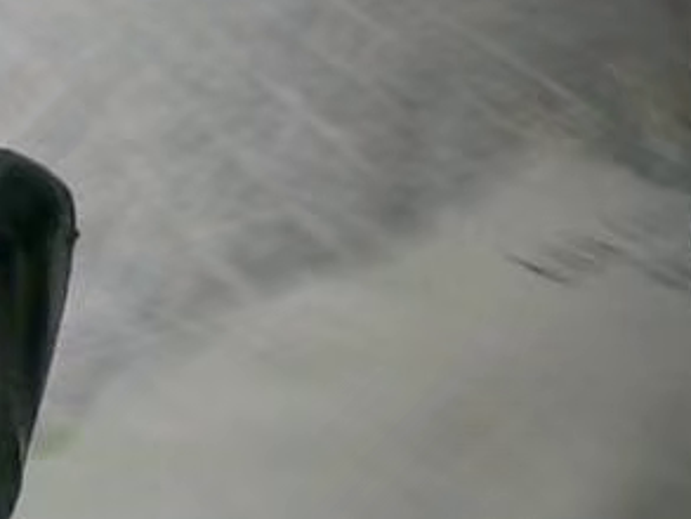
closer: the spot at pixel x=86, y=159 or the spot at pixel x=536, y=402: the spot at pixel x=536, y=402
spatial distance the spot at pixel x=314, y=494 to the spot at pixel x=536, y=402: 11 centimeters
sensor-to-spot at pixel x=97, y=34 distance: 97 centimeters
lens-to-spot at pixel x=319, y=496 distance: 38 centimeters
